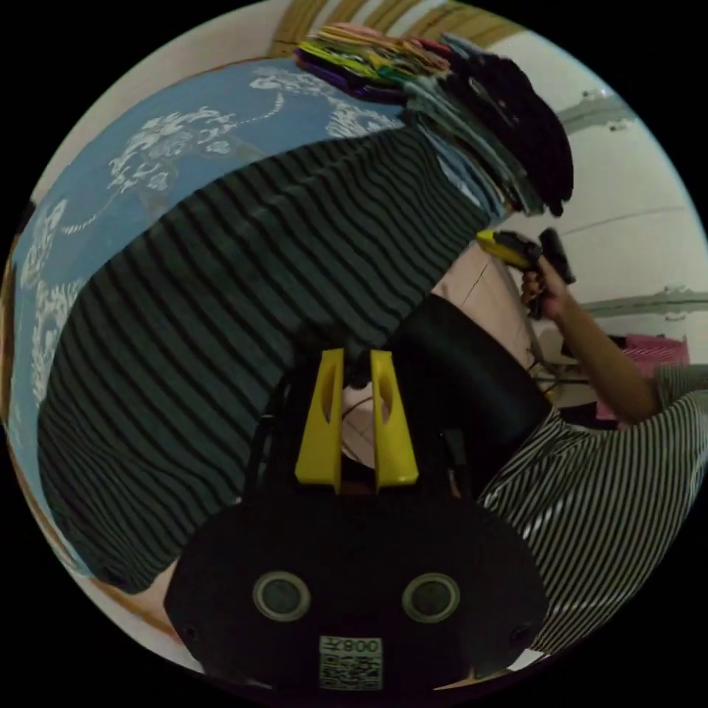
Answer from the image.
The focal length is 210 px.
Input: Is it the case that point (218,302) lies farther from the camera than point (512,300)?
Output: No.
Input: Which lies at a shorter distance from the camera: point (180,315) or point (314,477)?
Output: Point (314,477).
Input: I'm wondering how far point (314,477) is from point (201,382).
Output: ~20.8 centimetres.
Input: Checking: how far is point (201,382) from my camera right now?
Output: ~19.1 centimetres.
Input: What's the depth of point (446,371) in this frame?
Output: ~30.6 centimetres.
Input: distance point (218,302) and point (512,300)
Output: ~237.7 centimetres.
